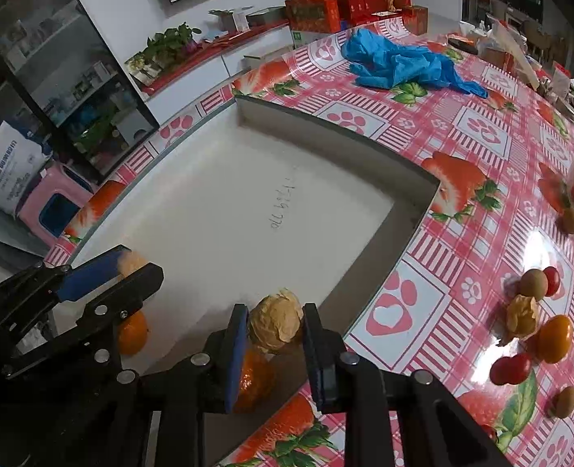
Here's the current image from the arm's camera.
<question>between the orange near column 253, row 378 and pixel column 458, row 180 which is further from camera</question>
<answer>pixel column 458, row 180</answer>
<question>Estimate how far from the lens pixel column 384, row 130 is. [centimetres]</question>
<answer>22.0 cm</answer>
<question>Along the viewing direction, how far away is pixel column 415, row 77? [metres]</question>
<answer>0.254 m</answer>
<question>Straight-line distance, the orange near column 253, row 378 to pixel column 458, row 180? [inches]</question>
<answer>8.6 in</answer>
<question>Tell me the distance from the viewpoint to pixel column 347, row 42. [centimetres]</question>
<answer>29.5 cm</answer>
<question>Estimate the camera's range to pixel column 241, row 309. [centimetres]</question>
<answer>11.0 cm</answer>
